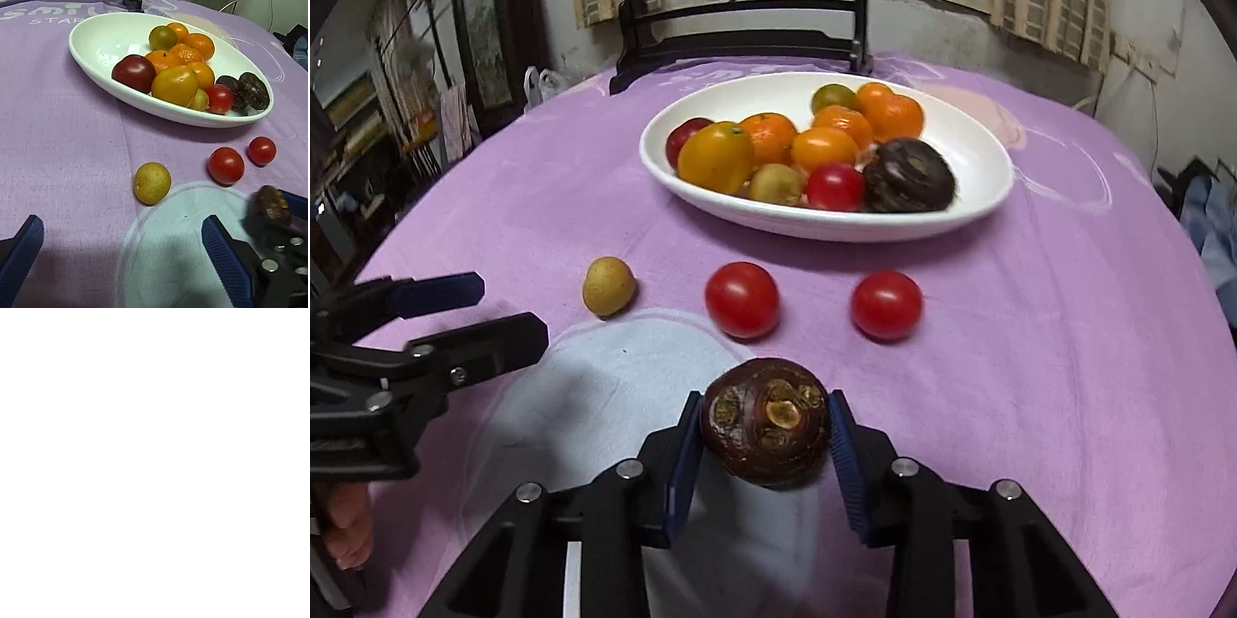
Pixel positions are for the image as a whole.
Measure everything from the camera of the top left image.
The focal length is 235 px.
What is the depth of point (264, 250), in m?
0.143
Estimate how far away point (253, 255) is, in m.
0.078
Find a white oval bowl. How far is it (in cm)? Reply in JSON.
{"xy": [99, 42], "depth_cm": 27.4}
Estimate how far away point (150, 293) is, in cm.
12.1
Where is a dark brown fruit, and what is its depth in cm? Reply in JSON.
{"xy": [273, 205], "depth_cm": 14.6}
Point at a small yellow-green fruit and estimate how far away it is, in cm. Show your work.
Pixel: (151, 183)
Endpoints: (139, 201), (163, 165)
Apparent size = sqrt((163 - 139)^2 + (201 - 165)^2) = 43 px
Actual size: about 2.9 cm
Depth = focal length * actual size / apparent size = 235 * 2.9 / 43 = 15.8 cm
